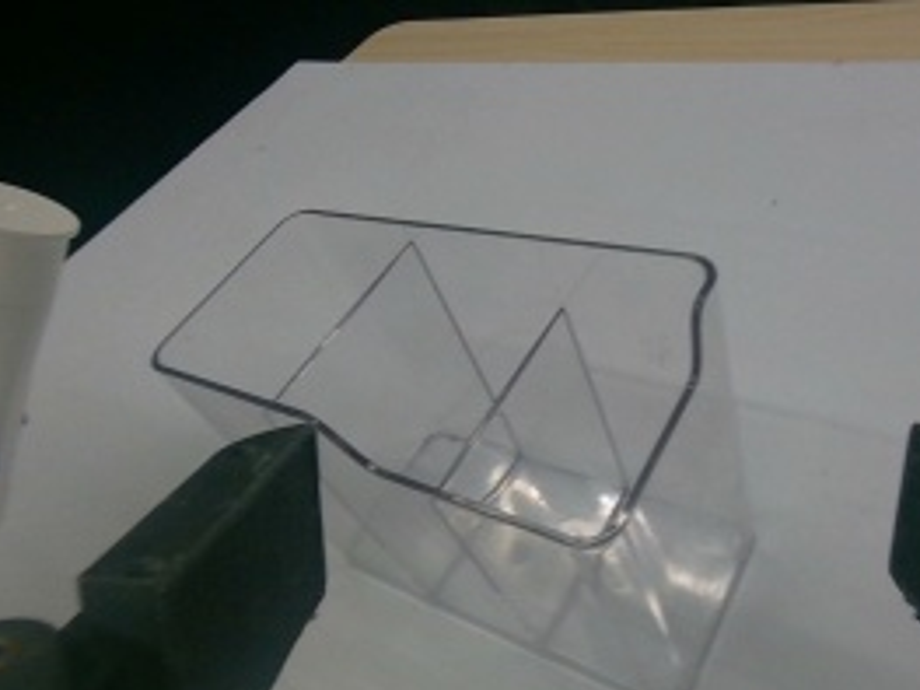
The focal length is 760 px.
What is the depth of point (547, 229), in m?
0.352
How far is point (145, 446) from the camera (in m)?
0.342
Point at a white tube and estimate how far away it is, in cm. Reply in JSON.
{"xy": [1, 232], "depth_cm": 15.7}
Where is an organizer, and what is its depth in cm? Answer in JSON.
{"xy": [498, 366], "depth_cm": 22.8}
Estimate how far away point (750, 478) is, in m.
0.235
